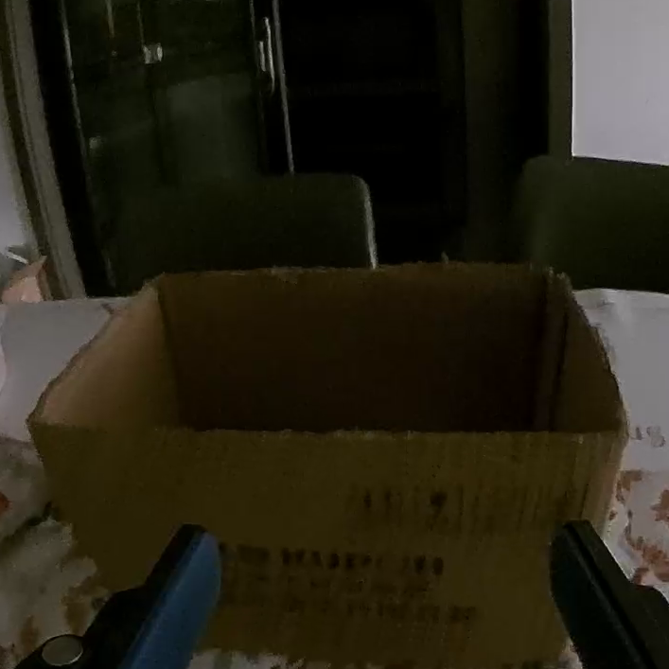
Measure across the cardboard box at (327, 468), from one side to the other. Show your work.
Actual size: about 20.0 cm
Edge pixels: (327, 271), (327, 659)
Apparent size = 659 - 271 = 388 px
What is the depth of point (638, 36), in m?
1.095
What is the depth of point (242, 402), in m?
0.357
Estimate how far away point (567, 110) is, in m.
1.217
